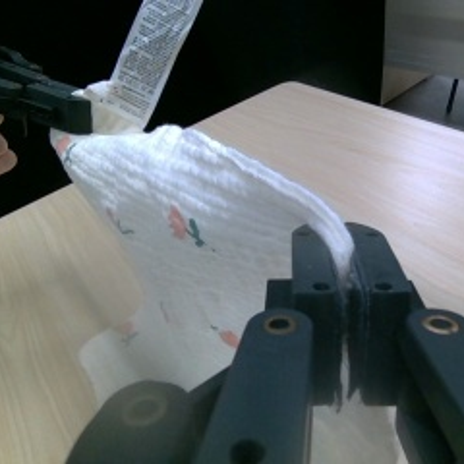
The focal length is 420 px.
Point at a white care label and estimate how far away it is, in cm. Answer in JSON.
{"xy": [147, 43], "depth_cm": 24.3}
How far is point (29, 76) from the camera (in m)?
0.269
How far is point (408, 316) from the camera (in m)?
0.073
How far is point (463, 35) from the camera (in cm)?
150.9
